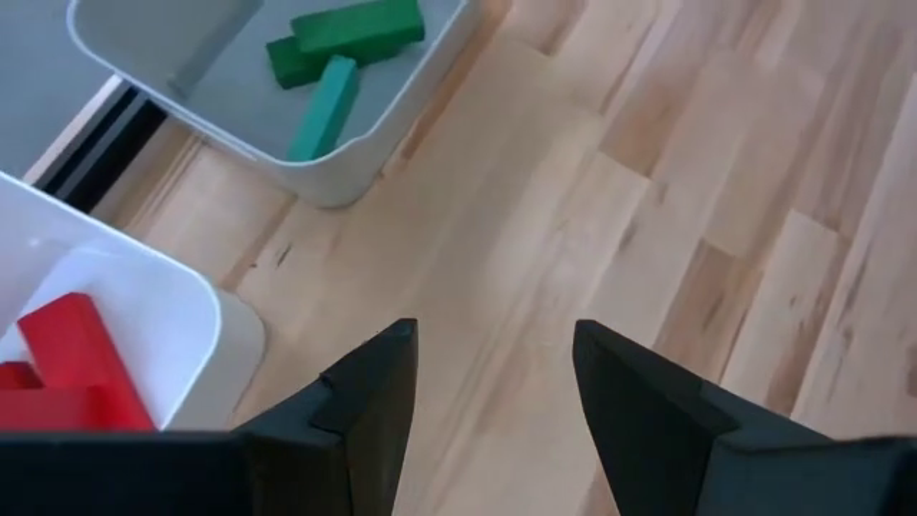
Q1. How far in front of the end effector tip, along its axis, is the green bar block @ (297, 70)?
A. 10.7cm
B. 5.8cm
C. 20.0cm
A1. C

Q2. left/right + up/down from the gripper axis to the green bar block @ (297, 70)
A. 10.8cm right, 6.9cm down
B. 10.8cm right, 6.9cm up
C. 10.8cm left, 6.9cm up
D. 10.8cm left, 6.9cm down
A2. C

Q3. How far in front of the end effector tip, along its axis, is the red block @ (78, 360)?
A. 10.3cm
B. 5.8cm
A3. A

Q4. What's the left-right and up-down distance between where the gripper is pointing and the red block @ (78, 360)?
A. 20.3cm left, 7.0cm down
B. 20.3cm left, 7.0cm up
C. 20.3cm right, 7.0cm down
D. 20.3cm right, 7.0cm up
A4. A

